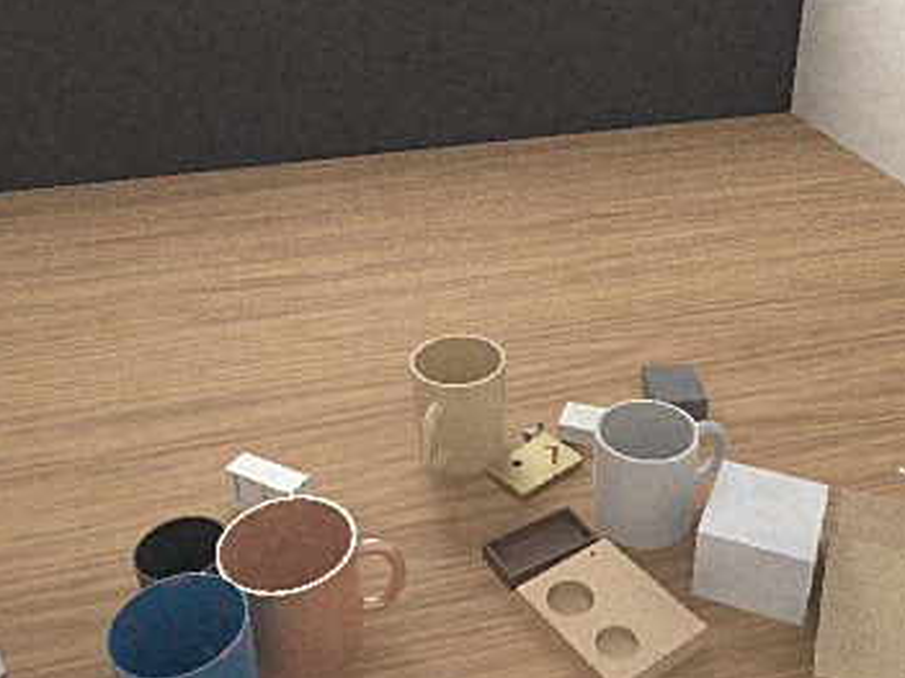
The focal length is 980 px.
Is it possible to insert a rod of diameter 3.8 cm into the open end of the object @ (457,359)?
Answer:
yes
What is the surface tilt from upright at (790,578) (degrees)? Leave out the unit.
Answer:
0
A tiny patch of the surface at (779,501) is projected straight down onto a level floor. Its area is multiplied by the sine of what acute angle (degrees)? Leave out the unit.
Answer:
90
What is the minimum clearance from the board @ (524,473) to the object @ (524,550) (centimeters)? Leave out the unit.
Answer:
3.3
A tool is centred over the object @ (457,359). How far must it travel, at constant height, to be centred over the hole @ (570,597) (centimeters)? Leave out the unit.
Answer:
20.9
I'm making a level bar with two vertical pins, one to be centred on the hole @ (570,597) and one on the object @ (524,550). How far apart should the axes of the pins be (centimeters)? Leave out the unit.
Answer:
6.3
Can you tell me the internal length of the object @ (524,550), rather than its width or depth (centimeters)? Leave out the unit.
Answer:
7.3
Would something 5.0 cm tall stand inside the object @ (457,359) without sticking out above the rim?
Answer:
yes
